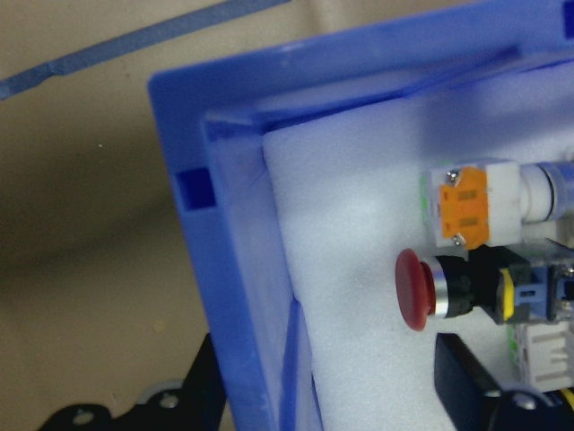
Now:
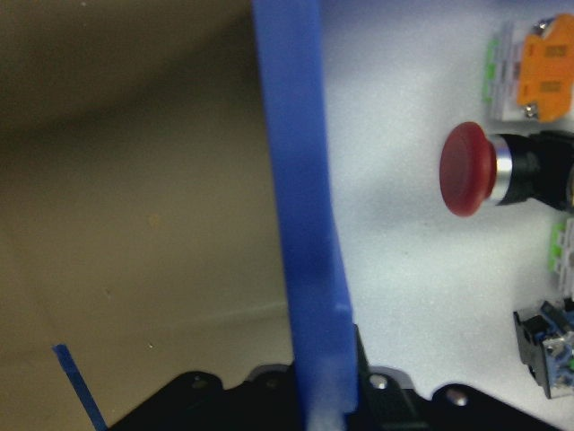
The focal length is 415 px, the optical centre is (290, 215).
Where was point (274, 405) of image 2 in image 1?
on the gripper
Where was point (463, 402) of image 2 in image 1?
on the gripper
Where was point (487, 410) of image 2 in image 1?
on the gripper
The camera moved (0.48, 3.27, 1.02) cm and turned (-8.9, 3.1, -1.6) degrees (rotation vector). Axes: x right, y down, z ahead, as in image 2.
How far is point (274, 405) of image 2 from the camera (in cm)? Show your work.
In image 1: it moves with the camera, so can't triangulate
Depth ≈ 10.7 cm
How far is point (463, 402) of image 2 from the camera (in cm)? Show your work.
In image 1: it moves with the camera, so can't triangulate
Depth ≈ 10.2 cm
